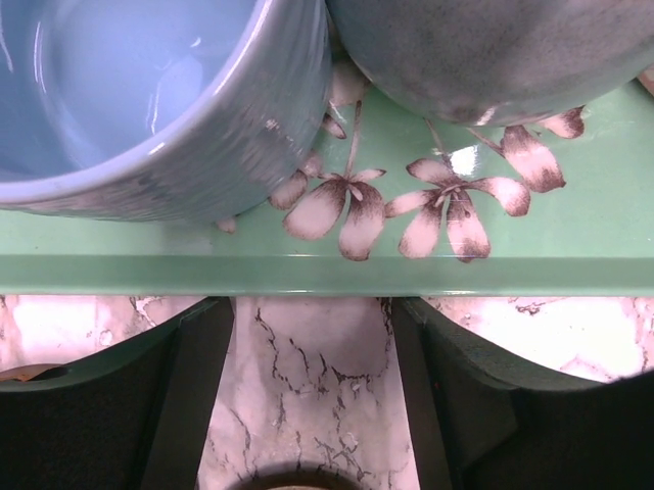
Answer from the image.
Prompt: Range to pixel (459, 312)? I need it in cm.
Response: 15.5 cm

Prompt: For this image, is the camera closer to pixel (439, 330) or not, when compared with pixel (591, 213)?
Response: yes

Prompt: How far is it from pixel (459, 312) over to pixel (254, 265)? I need it in cm.
Response: 8.0 cm

